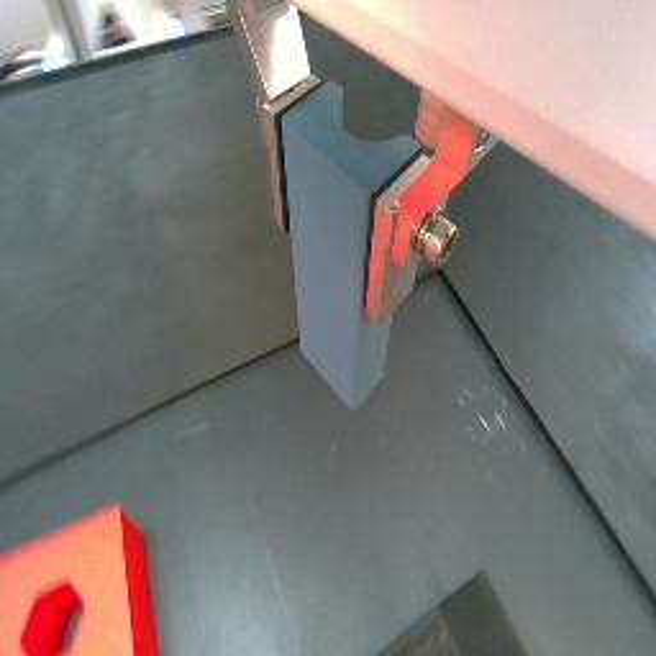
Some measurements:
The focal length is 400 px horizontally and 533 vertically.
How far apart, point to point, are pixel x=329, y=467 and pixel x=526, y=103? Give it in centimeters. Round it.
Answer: Around 30 cm.
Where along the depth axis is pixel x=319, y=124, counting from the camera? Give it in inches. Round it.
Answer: Approximately 5 in.
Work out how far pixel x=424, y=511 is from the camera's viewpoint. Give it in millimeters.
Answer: 325 mm, roughly.
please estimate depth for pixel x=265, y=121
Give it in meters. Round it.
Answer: The camera is 0.13 m from pixel x=265, y=121.
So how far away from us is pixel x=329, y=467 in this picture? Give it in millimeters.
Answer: Depth: 339 mm.
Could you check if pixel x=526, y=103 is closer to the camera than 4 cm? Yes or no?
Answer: No.
